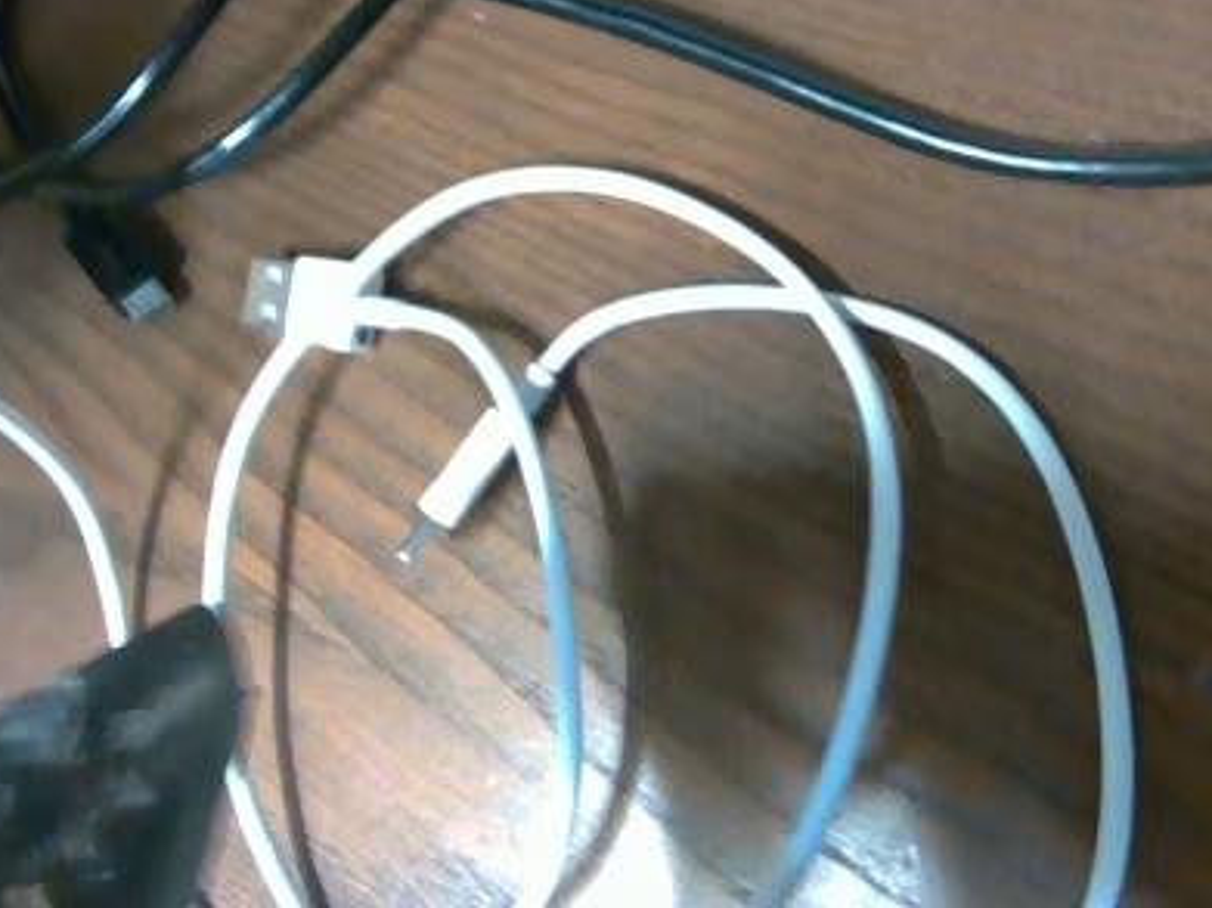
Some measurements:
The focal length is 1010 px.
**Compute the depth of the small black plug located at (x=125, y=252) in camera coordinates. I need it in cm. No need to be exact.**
roughly 18 cm

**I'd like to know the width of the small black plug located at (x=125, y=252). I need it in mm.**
roughly 15 mm

